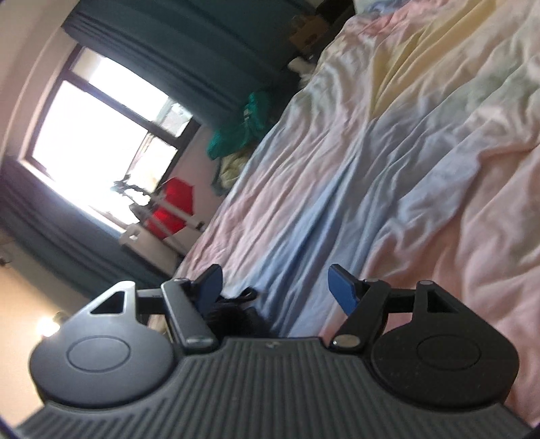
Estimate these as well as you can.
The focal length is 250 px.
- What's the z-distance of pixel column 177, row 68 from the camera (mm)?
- Roughly 1515 millimeters.
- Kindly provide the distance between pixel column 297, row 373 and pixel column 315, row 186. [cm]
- Best guess: 38.3 centimeters.
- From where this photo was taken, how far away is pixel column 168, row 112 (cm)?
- The depth is 182.7 centimeters.
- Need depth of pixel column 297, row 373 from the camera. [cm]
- That's 4.7 centimeters.
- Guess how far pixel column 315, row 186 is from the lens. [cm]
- About 41.7 centimeters.
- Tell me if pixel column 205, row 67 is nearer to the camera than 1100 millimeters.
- No.
